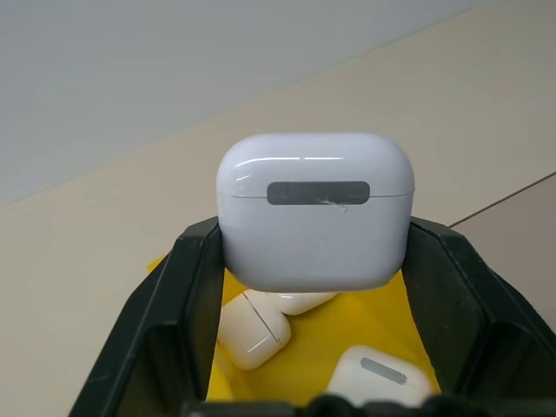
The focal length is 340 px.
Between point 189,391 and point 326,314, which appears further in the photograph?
point 326,314

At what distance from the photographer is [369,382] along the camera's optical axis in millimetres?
178

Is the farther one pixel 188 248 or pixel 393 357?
pixel 393 357

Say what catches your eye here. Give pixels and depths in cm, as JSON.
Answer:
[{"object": "closed white case", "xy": [314, 214], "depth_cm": 8.3}]

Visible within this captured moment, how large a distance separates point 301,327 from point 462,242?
17.5cm

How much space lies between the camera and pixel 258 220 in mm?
84

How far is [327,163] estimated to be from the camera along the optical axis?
8.1cm

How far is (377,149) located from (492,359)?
49 mm

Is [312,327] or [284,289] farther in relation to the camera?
[312,327]

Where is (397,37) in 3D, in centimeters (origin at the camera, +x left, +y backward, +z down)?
(-20.2, -57.1, -29.6)

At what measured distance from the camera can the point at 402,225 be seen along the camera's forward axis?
0.280 feet

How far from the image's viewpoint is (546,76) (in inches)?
15.90

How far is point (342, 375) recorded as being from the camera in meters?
0.18

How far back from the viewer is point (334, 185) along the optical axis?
81 mm

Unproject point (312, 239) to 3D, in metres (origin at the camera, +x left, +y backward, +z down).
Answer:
(-0.009, -0.085, 0.007)

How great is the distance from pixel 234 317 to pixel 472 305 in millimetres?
187

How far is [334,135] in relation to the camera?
8.6 cm

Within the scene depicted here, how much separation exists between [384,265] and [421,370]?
0.13 m
